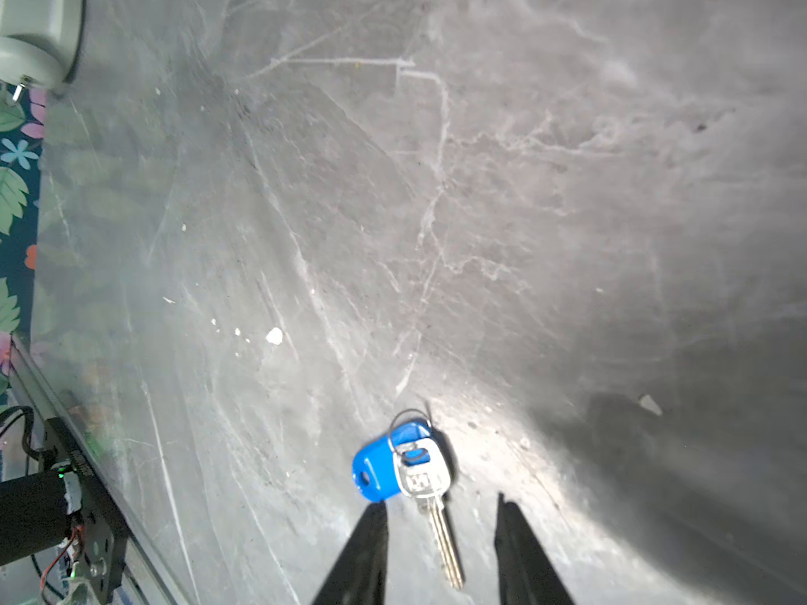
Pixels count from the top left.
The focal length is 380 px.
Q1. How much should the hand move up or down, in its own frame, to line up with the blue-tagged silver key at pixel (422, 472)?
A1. down 1.4 in

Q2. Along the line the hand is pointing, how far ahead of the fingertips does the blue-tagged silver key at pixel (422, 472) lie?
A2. around 1.7 in

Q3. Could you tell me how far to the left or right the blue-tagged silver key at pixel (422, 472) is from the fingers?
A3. left 0.2 in

